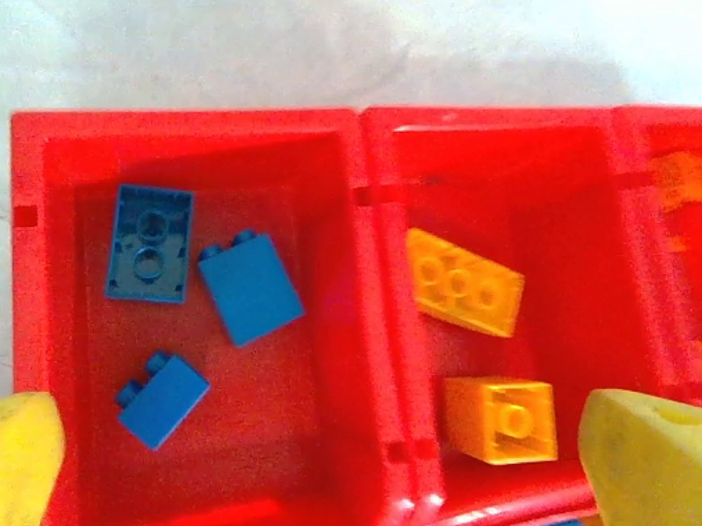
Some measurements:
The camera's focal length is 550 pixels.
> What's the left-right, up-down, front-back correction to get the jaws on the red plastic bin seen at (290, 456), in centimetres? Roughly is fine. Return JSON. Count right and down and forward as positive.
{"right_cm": -1, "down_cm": 13, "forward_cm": 11}
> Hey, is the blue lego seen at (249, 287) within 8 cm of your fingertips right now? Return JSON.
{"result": false}
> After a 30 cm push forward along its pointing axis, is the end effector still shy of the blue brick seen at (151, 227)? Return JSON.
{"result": false}
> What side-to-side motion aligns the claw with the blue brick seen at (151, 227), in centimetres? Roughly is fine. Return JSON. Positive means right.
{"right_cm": -7}
